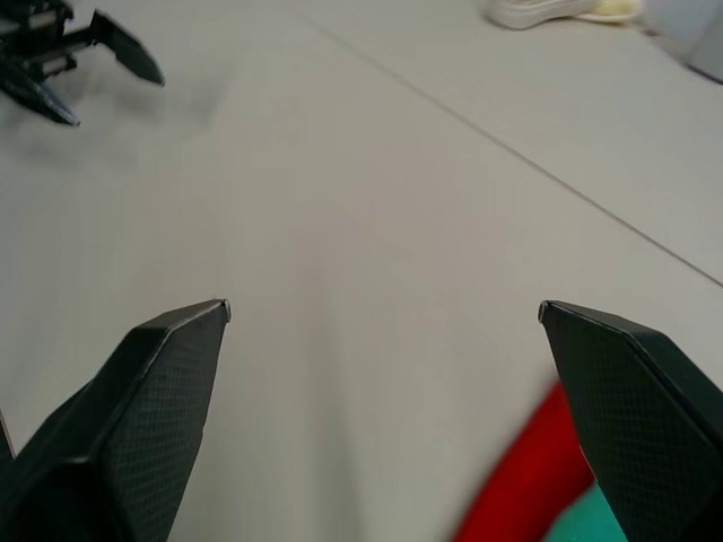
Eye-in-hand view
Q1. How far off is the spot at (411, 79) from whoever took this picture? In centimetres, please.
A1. about 42.1 cm

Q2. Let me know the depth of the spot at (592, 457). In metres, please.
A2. about 0.079 m

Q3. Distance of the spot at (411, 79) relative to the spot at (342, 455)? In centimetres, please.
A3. about 34.9 cm

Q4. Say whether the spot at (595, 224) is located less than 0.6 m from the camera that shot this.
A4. yes

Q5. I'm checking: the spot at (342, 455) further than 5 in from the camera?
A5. yes

